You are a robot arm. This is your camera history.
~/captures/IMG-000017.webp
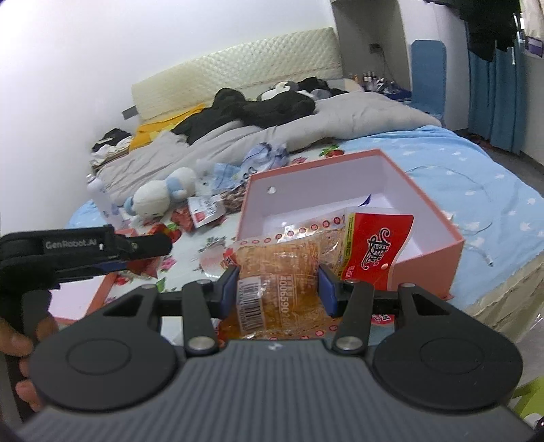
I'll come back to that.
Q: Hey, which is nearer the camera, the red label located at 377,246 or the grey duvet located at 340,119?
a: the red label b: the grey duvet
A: a
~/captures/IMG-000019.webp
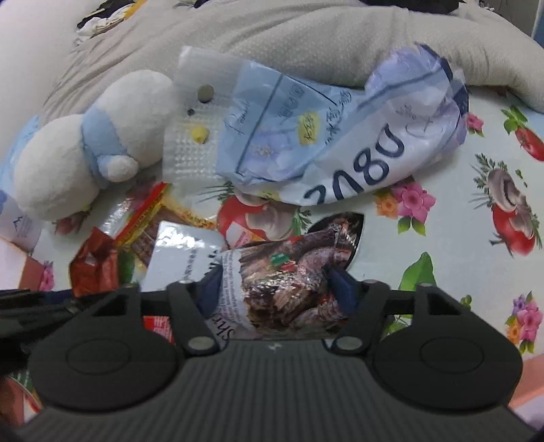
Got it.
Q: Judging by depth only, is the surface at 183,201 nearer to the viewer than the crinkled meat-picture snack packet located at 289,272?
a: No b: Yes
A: a
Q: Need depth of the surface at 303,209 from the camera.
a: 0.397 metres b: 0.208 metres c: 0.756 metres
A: b
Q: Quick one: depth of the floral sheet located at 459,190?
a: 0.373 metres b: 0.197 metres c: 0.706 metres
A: b
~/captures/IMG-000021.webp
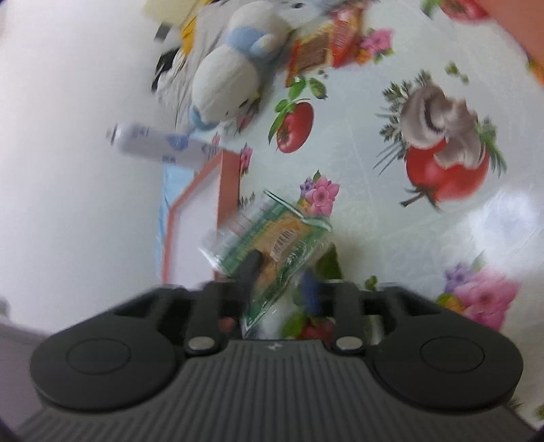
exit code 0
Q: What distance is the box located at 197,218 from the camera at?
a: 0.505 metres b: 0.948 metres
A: a
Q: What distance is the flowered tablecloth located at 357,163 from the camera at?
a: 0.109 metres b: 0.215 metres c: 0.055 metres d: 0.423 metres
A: b
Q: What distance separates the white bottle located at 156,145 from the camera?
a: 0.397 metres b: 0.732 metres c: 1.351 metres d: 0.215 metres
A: a
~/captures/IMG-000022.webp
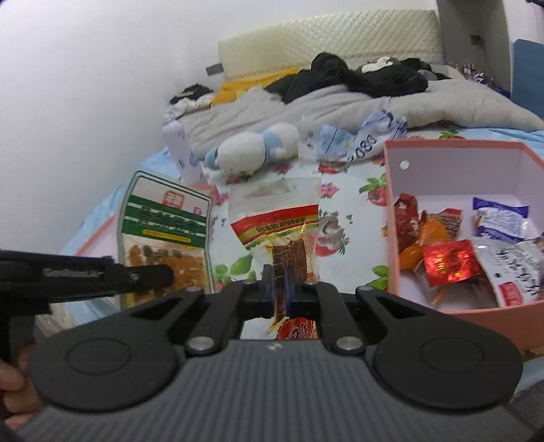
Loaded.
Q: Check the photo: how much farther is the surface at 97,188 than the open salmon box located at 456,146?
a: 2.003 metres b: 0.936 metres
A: b
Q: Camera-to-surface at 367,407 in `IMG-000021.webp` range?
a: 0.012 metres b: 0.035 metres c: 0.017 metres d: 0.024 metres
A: b
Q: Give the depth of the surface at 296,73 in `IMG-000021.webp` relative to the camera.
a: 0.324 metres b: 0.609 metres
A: a
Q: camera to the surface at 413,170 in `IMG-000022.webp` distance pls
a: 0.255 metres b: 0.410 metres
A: b
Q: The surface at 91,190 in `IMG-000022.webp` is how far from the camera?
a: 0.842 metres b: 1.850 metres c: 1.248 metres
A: c
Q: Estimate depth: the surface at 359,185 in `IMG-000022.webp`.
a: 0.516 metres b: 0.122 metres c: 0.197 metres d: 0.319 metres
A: a
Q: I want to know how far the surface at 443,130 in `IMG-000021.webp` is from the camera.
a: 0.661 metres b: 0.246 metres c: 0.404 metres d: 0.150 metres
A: d
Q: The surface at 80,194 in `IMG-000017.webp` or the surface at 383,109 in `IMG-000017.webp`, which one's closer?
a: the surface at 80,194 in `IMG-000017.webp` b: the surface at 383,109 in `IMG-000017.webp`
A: b
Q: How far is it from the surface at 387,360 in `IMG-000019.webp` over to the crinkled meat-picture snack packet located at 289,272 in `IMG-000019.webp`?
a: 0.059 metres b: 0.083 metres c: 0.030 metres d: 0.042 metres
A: b
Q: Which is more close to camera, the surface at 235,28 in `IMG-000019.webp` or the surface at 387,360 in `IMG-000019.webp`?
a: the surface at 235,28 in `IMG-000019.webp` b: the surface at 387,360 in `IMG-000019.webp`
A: b
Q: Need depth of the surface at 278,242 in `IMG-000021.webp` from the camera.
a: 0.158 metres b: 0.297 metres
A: a
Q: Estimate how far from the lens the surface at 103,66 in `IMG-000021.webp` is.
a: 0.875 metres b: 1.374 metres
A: b
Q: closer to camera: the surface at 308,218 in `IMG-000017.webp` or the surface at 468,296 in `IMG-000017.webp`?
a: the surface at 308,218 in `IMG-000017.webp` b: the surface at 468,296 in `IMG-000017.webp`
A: b
